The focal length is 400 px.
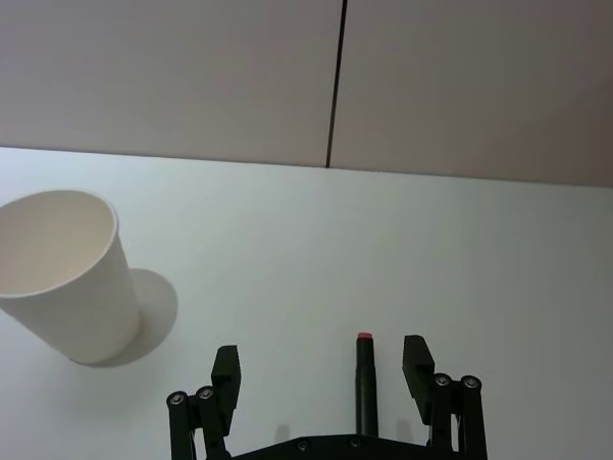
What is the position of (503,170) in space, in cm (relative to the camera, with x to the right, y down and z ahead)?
(23.4, -7.0, 47.2)

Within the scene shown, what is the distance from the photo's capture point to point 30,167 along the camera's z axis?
1.504 ft

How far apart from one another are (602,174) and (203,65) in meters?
0.465

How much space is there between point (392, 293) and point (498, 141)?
21.6 centimetres

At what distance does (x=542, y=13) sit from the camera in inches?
13.36

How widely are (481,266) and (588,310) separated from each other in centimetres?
10.3

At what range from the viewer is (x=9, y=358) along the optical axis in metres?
0.313

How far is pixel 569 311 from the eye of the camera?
1.221 ft

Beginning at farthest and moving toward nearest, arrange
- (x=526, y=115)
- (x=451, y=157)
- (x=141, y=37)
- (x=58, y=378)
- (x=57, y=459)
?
(x=451, y=157) → (x=526, y=115) → (x=141, y=37) → (x=58, y=378) → (x=57, y=459)

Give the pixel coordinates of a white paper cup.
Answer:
(64, 271)

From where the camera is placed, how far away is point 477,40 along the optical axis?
1.183ft

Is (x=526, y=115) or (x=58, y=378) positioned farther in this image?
(x=526, y=115)

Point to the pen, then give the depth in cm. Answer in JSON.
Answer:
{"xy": [366, 393], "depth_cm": 29.5}

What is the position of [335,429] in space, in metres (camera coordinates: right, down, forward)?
(0.021, 0.148, 0.294)

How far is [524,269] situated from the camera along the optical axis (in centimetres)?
40.2

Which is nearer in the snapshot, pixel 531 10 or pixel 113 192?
pixel 531 10

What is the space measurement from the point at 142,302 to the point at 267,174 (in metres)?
0.203

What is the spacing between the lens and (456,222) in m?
0.438

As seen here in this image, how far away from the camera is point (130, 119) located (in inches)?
17.59
